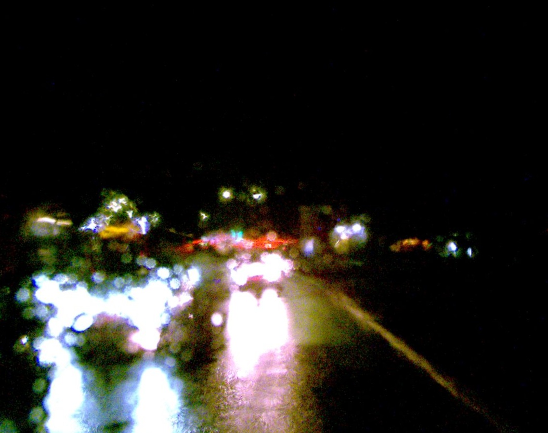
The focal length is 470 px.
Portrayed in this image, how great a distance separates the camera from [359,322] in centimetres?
1064

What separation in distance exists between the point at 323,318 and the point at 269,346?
3.19m

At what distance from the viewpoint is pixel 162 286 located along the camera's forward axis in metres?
9.37

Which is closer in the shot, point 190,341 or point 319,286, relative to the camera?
point 190,341

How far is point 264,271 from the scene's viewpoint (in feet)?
67.3

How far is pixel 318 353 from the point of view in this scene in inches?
300

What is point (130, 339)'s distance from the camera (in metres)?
8.17

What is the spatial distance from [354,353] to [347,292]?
8.43m

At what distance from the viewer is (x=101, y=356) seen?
26.3 ft

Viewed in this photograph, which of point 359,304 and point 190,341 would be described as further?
point 359,304

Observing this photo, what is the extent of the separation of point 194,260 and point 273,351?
27.3 m

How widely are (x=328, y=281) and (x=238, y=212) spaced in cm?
5789

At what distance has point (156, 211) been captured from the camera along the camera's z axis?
75.3 metres

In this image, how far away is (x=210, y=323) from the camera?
1134 cm

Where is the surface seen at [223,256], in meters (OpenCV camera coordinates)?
(-8.06, 6.53, 77.88)

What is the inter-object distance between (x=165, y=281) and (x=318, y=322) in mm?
3586

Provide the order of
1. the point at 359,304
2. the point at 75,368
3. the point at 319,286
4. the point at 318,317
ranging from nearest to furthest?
the point at 75,368
the point at 318,317
the point at 359,304
the point at 319,286

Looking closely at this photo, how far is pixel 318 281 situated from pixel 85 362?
48.1 feet

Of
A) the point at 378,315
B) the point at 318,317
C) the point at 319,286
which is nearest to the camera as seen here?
the point at 378,315

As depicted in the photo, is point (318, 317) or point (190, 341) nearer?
point (190, 341)

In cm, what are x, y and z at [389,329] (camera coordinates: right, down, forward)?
(219, 212, 871)

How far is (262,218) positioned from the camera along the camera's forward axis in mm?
71545

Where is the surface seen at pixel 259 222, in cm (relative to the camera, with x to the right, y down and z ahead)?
(-208, 83, 6972)
